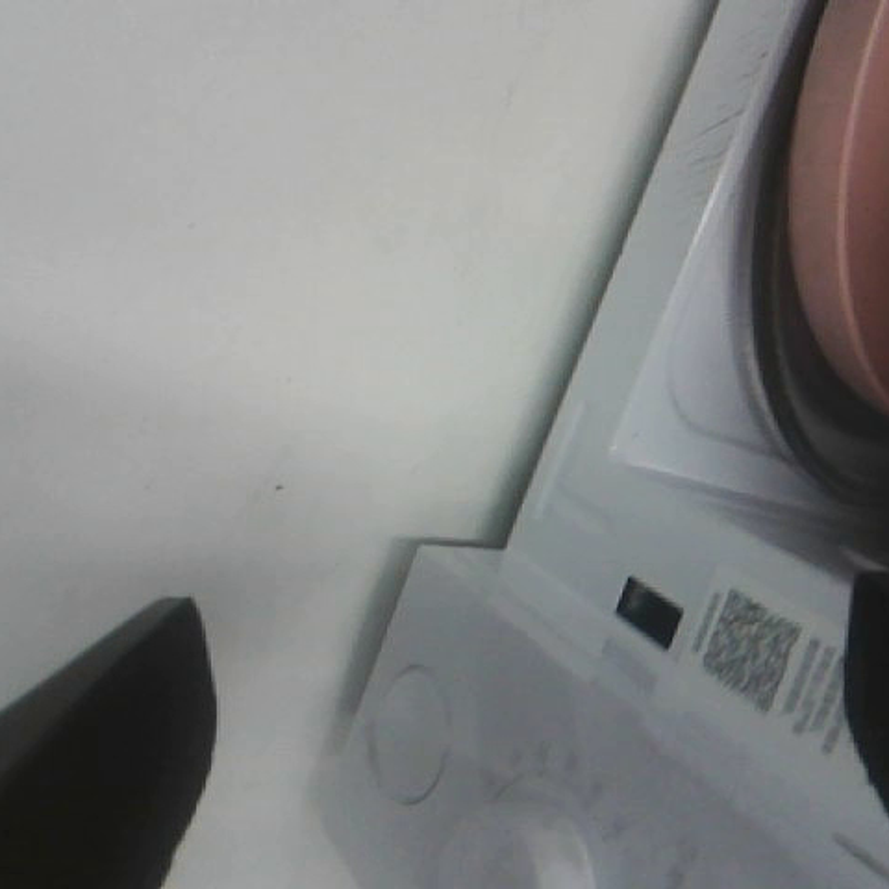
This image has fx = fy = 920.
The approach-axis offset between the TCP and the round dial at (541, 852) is 6 cm.
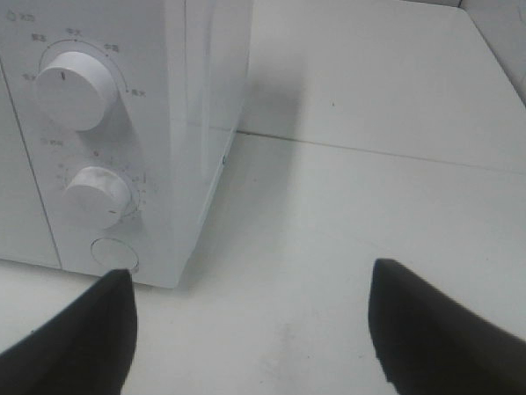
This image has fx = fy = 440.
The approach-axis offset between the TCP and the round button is 17 cm.
